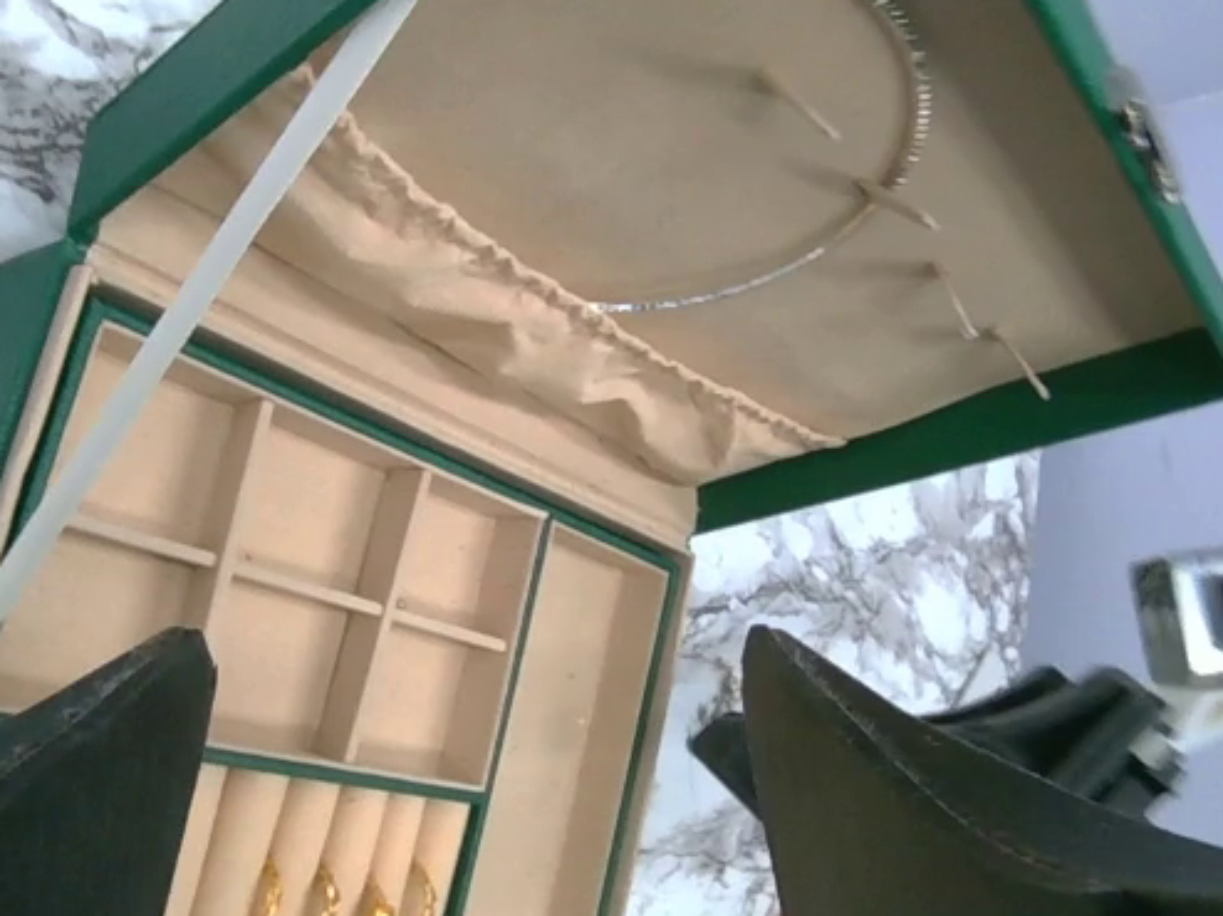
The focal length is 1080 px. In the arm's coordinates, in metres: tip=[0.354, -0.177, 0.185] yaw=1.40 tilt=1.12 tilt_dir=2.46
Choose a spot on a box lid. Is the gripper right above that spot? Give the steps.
Box lid: pixel (169, 125)
Spot straight below the gripper: (89, 613)
Gap right in the picture ≈ -0.011 m (measured parallel to the ground, though from here the point appears right of the landing spot)
Gap up in the picture ≈ 0.089 m
Picture right, in the arm's axes = (cos(yaw), sin(yaw)) = (cos(1.40), sin(1.40)) = (0.170, 0.985)
Picture up, in the arm's axes = (-sin(yaw), cos(yaw)) = (-0.985, 0.170)
Move = gap right · picture right + gap up · picture up = -0.011 · (0.170, 0.985) + 0.089 · (-0.985, 0.170) = (-0.090, 0.004) m
New position = tip + move = (0.354, -0.177) + (-0.090, 0.004) = (0.264, -0.173) m
Distance to move = √((-0.090)² + 0.004²) = 0.090 m
Lined up (within 0.02 m)? 0.090 ≥ 0.02, so no
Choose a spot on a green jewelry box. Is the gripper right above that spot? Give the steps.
Green jewelry box: pixel (729, 248)
Spot straight below the gripper: (89, 613)
Gap right in the picture ≈ 0.099 m
Gap up in the picture ≈ 0.080 m
Picture right, in the arm's axes = (cos(yaw), sin(yaw)) = (cos(1.40), sin(1.40)) = (0.170, 0.985)
Picture up, in the arm's axes = (-sin(yaw), cos(yaw)) = (-0.985, 0.170)
Move = gap right · picture right + gap up · picture up = 0.099 · (0.170, 0.985) + 0.080 · (-0.985, 0.170) = (-0.062, 0.111) m
New position = tip + move = (0.354, -0.177) + (-0.062, 0.111) = (0.292, -0.066) m
Distance to move = √((-0.062)² + 0.111²) = 0.127 m
Lined up (within 0.02 m)? 0.127 ≥ 0.02, so no
